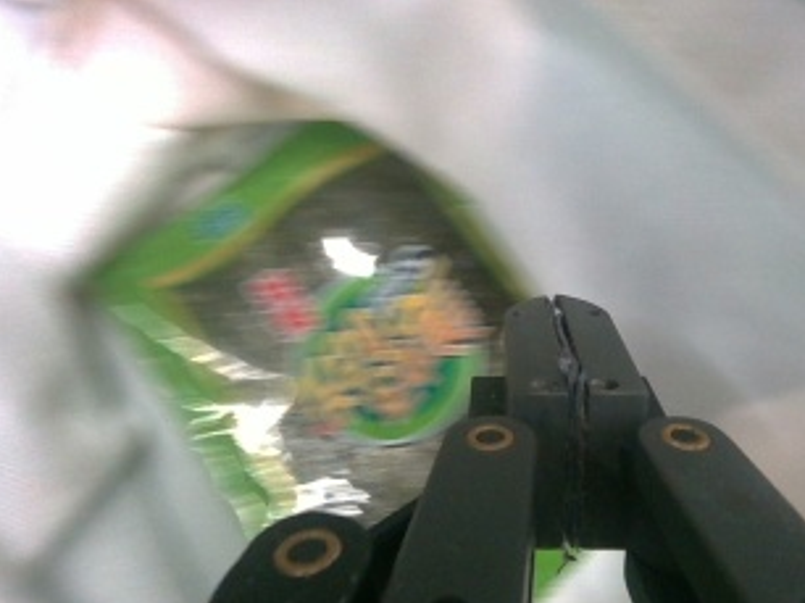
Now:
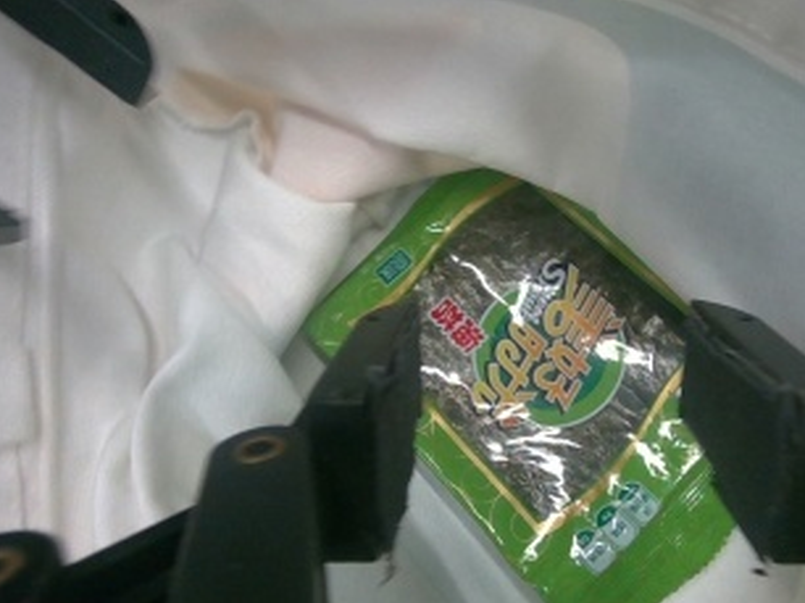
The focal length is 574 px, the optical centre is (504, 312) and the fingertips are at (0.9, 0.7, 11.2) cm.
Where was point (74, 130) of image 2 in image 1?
out of view
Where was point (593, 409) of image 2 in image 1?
[422, 427]
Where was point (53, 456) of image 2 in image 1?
out of view
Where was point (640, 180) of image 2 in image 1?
[524, 174]
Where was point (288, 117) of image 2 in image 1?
[109, 4]
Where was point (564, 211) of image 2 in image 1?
[434, 196]
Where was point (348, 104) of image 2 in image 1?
[184, 3]
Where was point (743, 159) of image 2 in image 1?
[637, 174]
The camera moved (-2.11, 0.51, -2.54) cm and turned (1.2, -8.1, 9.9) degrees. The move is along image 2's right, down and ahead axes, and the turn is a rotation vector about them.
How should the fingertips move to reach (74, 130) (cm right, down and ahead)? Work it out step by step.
In image 1: out of view, so can't triangulate
Estimated depth ~ 16.0 cm
Right of the camera = (x - centre x) * depth / focal length = (74 - 504) * 16.0 / 574 = -12.0 cm
Down from the camera = (y - centre y) * depth / focal length = (130 - 312) * 16.0 / 574 = -5.1 cm
Offset = (right, down, depth) - fingertips = (-12.0, -5.1, 16.0) - (0.9, 0.7, 11.2) = (-12.9, -5.8, 4.8) cm
Would the fingertips close on that exact spot? no
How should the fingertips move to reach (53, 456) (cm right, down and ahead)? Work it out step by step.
In image 1: out of view, so can't triangulate
Estimated depth ~ 14.1 cm
Right of the camera = (x - centre x) * depth / focal length = (53 - 504) * 14.1 / 574 = -11.1 cm
Down from the camera = (y - centre y) * depth / focal length = (456 - 312) * 14.1 / 574 = 3.5 cm
Offset = (right, down, depth) - fingertips = (-11.1, 3.5, 14.1) - (0.9, 0.7, 11.2) = (-12.0, 2.8, 2.9) cm
Would the fingertips close on that exact spot? no
